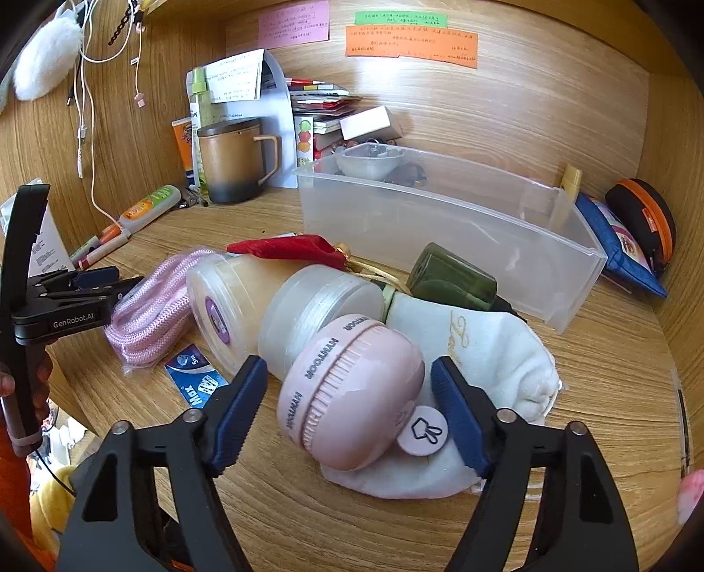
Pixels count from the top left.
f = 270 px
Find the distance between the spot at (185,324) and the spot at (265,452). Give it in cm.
10.2
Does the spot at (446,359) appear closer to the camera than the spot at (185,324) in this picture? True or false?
True
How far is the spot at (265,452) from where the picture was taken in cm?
11.5
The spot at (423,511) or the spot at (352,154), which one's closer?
spot at (423,511)
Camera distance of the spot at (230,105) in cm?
31.7
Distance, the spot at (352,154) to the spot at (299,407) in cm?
29.4
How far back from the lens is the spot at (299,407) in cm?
8.0
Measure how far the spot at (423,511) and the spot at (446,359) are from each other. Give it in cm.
7.6
